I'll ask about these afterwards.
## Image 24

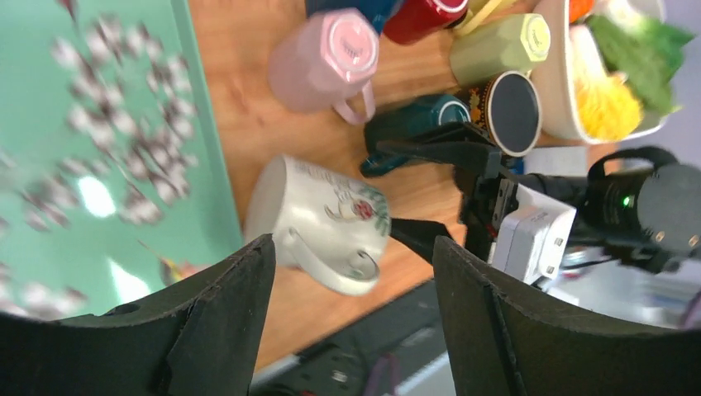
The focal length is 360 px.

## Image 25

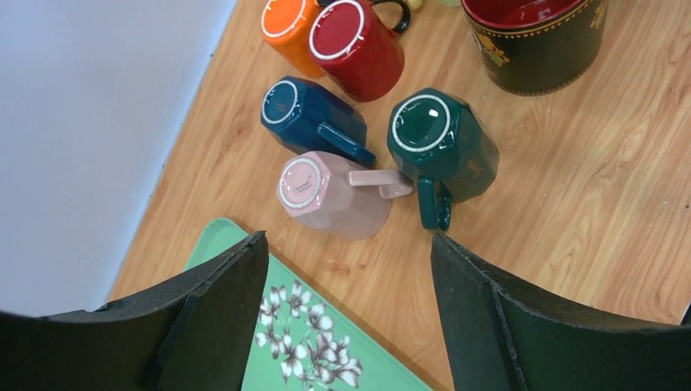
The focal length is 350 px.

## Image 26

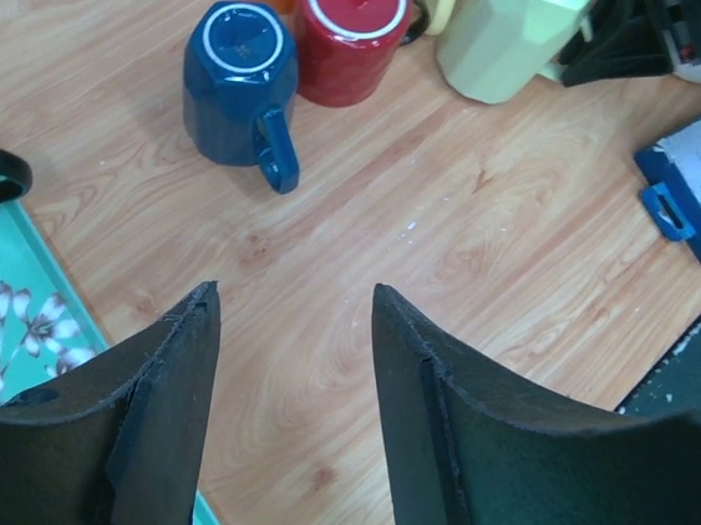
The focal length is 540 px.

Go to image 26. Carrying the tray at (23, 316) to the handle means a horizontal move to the right in the frame.
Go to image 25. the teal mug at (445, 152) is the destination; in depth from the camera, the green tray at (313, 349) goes closer
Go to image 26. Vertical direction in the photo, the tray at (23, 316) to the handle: up.
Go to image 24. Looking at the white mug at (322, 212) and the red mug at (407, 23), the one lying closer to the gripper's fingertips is the white mug.
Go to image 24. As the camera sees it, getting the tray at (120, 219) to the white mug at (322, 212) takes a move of 18.0 cm to the right, 0.6 cm up and 0.6 cm back.
